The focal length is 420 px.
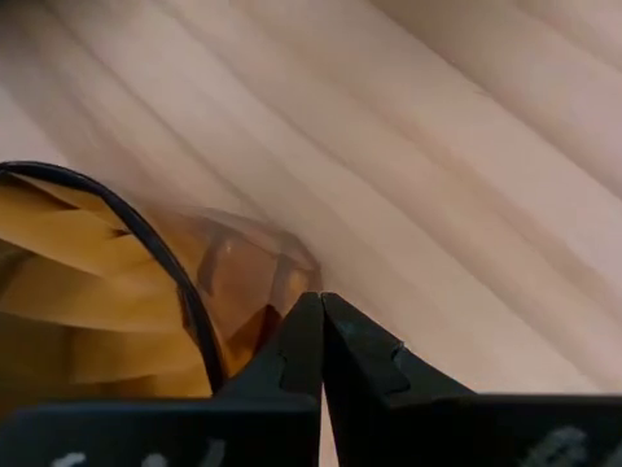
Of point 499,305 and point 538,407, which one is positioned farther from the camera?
point 499,305

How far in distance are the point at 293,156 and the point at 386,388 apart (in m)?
0.134

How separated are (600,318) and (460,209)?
0.061 meters

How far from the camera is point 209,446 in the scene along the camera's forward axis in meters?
0.035

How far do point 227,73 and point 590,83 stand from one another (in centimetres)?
14.2

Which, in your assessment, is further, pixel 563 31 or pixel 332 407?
pixel 563 31

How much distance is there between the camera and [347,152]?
6.91 inches

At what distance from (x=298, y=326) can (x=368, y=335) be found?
0.014m

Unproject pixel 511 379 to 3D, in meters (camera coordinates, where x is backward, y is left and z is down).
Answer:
(-0.161, -0.075, 0.055)

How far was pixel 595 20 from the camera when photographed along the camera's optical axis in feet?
0.500

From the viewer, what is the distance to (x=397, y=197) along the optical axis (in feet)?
0.560

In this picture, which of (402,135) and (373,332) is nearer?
(373,332)

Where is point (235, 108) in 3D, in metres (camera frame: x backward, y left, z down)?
(-0.188, 0.034, -0.056)

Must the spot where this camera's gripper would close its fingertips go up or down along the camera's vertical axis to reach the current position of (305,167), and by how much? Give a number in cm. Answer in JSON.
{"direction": "up", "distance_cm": 4.7}

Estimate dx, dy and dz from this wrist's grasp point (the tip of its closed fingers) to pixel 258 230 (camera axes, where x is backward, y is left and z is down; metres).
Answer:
(-0.074, 0.027, -0.021)

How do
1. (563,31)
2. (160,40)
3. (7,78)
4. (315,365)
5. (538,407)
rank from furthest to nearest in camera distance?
(7,78) → (160,40) → (563,31) → (315,365) → (538,407)

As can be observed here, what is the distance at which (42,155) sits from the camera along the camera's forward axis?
21.8cm

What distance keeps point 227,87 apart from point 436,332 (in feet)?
0.452

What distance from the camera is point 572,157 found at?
155 mm

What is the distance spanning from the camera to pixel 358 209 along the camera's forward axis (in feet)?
0.573

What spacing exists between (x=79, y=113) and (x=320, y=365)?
205mm

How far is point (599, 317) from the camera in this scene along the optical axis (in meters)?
0.154

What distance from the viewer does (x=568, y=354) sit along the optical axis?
0.512 ft

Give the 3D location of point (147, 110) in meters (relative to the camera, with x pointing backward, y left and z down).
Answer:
(-0.200, 0.080, -0.060)

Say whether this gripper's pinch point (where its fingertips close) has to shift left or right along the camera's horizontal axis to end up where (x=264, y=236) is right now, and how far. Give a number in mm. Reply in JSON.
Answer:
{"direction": "left", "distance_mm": 24}

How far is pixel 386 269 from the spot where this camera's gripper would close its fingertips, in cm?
6.8

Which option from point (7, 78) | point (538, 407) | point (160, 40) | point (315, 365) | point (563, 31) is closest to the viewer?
point (538, 407)
